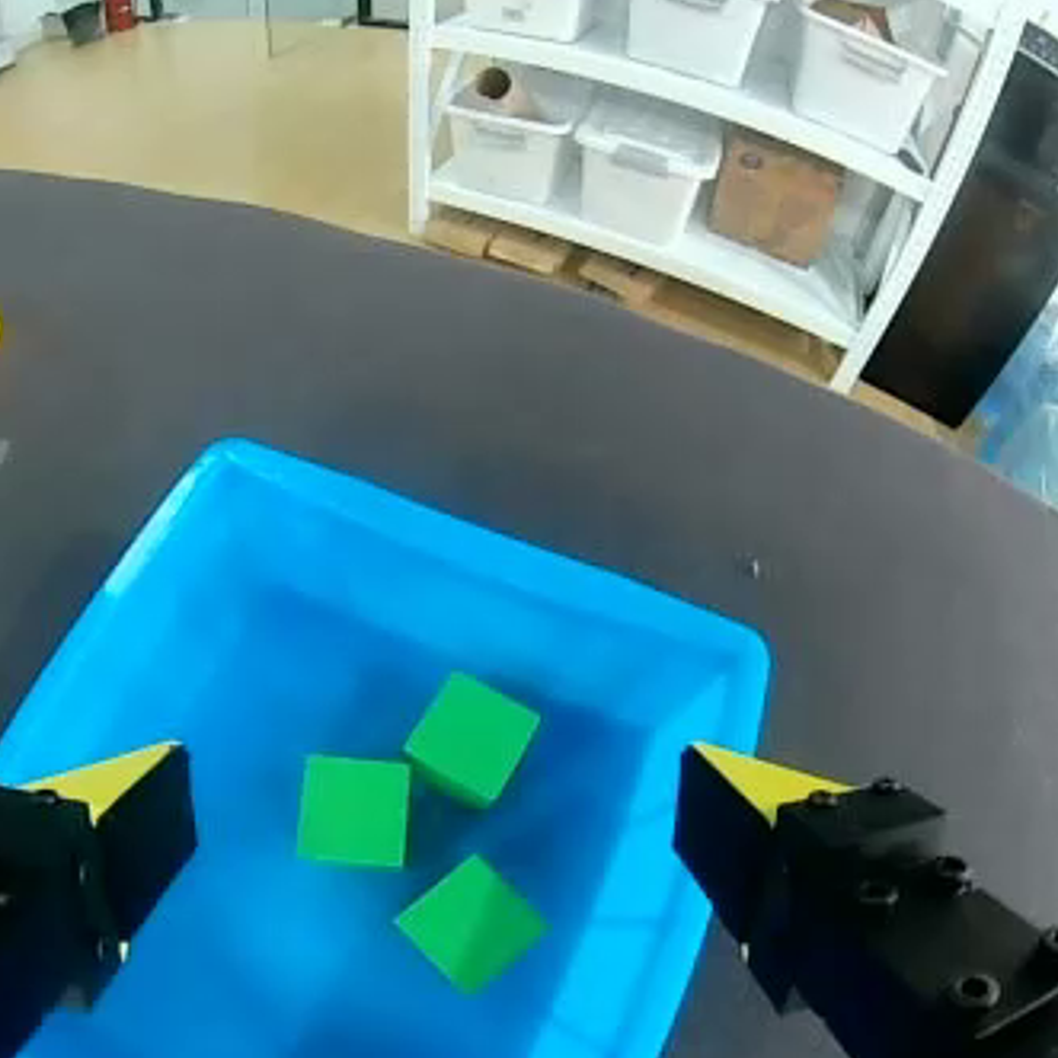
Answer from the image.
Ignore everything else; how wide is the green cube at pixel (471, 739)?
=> ~2.9 cm
